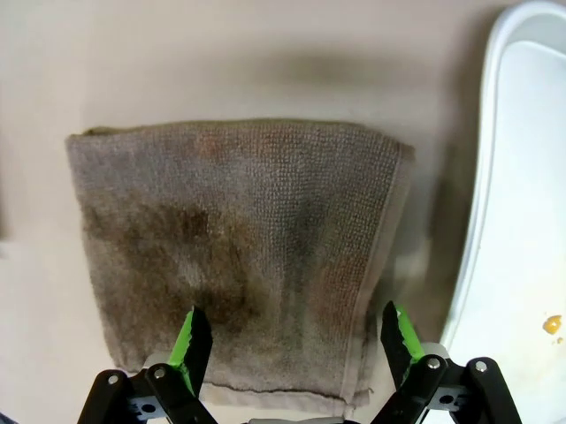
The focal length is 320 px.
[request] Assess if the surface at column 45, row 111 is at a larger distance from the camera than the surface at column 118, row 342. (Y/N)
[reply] N
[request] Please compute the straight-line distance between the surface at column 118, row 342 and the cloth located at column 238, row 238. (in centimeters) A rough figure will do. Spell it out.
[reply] Eleven centimetres
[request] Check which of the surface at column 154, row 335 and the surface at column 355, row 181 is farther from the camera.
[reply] The surface at column 154, row 335
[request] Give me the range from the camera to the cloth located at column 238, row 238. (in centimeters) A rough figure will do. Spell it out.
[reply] Fourteen centimetres
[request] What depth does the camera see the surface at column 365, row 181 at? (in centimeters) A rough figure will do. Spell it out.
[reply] Eleven centimetres
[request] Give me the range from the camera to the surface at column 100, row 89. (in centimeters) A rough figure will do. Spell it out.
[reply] Thirteen centimetres
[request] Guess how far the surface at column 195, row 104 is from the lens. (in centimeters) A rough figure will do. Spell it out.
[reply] Thirteen centimetres
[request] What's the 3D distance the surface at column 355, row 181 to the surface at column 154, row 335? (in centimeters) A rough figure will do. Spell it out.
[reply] Thirteen centimetres
